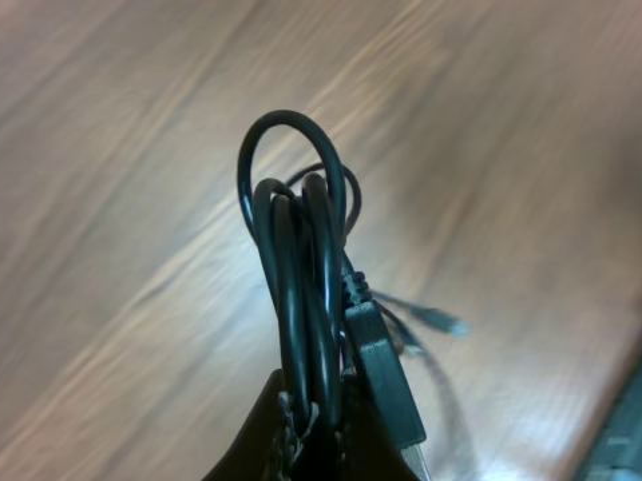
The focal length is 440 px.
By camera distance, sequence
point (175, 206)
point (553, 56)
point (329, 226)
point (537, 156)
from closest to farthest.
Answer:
point (329, 226) → point (175, 206) → point (537, 156) → point (553, 56)

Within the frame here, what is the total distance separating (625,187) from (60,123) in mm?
535

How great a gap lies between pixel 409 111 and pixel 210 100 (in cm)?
19.1

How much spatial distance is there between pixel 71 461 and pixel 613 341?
0.457 m

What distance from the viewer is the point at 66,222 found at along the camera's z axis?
1.234 feet

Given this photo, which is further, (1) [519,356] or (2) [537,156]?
(2) [537,156]

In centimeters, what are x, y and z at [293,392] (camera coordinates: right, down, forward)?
(-0.5, 2.9, 8.2)

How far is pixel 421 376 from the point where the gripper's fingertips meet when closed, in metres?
0.289

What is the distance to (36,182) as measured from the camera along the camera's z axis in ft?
1.258

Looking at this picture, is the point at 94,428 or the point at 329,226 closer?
the point at 329,226

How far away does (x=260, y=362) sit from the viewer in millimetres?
356

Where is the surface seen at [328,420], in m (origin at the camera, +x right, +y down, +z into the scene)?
(0.001, 0.033, 0.080)

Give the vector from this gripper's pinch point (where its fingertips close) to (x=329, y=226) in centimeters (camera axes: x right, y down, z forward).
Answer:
(0.2, -3.7, 0.2)

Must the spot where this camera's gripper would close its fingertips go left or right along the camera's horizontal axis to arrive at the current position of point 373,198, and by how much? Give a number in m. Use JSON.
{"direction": "right", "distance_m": 0.048}

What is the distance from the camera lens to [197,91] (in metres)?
0.413

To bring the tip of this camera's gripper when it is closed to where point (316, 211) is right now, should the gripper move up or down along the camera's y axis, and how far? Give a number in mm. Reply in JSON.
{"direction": "up", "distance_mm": 40}

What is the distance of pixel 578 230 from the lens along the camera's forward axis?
1.308 ft

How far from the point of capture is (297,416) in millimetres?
81

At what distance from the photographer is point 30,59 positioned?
1.354 ft

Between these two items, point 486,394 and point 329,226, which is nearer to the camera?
point 329,226

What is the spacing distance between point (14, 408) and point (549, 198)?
0.490 m

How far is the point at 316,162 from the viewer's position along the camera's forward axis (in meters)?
0.401

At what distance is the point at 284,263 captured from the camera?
9.2 cm

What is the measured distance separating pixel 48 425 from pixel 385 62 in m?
0.435

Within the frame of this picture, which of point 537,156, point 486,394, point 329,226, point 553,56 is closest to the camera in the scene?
point 329,226

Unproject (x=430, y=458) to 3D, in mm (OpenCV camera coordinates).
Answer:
(87, 175, 345)

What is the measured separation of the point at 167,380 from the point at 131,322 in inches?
2.21
